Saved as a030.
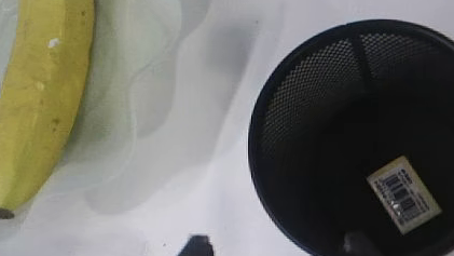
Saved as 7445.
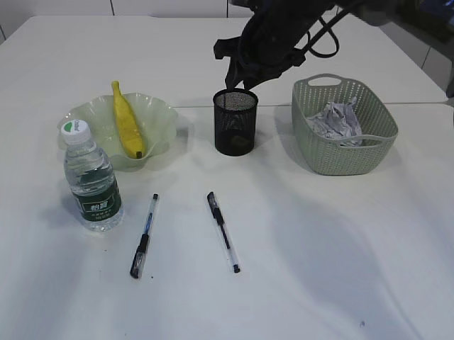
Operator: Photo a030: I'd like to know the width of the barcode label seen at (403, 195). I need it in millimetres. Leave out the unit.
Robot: 22
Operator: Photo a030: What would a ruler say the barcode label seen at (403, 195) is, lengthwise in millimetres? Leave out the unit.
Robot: 33
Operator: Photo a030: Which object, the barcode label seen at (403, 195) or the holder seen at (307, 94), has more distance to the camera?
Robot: barcode label
